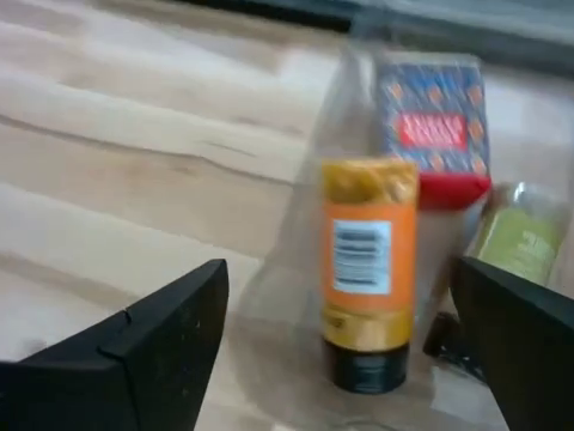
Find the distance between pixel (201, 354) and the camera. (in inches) 3.4
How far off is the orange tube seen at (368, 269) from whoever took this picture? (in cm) 17.9
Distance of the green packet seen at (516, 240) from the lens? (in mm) 198
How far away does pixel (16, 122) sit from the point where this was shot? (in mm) 313
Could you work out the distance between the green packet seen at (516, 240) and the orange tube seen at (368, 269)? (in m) 0.086
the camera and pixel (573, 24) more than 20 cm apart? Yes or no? yes
